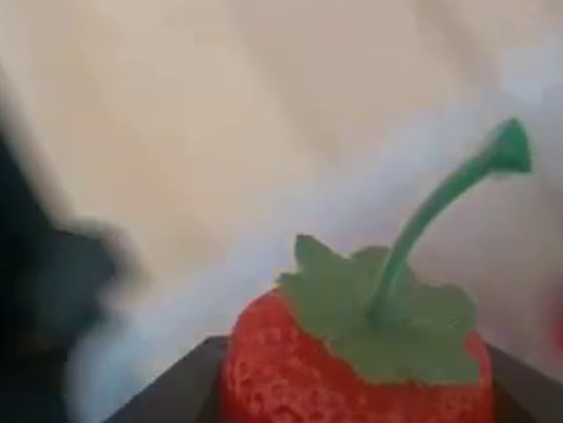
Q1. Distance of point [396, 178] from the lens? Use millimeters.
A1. 180 mm.

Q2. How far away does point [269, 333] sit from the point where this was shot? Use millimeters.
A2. 88 mm.

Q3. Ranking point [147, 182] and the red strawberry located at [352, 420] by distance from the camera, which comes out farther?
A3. Point [147, 182].

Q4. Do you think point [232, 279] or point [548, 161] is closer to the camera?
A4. Point [548, 161].

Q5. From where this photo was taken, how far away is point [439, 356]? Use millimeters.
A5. 80 mm.

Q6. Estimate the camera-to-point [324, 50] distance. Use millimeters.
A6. 185 mm.

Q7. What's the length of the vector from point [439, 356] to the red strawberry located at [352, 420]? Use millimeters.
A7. 14 mm.

